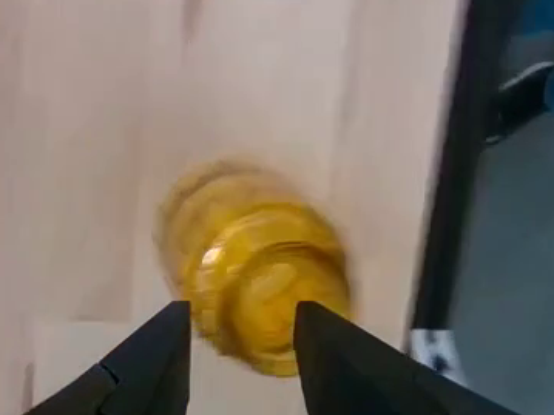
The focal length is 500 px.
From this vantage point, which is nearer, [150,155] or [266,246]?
[266,246]

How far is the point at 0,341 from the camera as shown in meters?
0.216

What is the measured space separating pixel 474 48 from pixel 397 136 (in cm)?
5.3

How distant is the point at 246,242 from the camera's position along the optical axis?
5.64 inches

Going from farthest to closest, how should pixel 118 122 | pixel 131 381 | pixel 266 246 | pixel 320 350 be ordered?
pixel 118 122, pixel 266 246, pixel 320 350, pixel 131 381

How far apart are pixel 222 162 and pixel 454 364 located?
15.8 cm

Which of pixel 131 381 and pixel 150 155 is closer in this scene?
pixel 131 381

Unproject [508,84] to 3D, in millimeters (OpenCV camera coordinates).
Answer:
(107, -58, 256)

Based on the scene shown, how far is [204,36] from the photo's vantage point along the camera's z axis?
0.219 metres

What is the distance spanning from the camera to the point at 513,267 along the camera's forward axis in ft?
0.902

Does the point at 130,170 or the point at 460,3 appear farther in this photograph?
the point at 460,3

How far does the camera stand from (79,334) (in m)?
0.224

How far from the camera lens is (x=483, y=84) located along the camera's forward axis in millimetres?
253

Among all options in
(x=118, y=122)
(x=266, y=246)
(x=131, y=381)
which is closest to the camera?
(x=131, y=381)

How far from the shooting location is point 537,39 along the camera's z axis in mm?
256

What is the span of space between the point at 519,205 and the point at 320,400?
0.706 ft

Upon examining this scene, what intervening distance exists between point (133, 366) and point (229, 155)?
0.165 m

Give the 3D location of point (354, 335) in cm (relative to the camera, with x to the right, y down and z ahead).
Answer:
(1.3, 2.2, 8.8)

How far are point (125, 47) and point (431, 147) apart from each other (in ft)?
0.487

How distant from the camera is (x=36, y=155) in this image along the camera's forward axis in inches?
8.19

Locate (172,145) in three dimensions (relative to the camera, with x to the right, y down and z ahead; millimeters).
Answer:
(-48, -28, 222)

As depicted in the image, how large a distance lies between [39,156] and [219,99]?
8.4 cm

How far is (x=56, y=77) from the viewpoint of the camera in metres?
0.206
